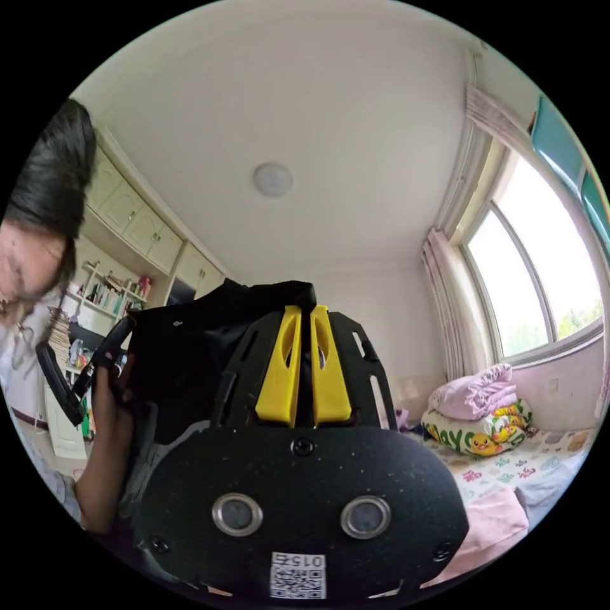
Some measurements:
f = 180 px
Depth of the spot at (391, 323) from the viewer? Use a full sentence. The estimated depth of the spot at (391, 323) from the camera is 2424 millimeters.
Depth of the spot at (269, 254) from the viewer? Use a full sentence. The estimated depth of the spot at (269, 254) from the camera is 2755 millimeters.
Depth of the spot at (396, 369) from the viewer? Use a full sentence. The estimated depth of the spot at (396, 369) from the camera is 2181 millimeters.
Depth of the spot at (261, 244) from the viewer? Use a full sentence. The estimated depth of the spot at (261, 244) from the camera is 2540 millimeters.
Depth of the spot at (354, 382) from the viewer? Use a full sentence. The estimated depth of the spot at (354, 382) from the camera is 68 millimeters.
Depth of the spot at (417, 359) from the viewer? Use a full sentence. The estimated depth of the spot at (417, 359) from the camera is 2142 millimeters.
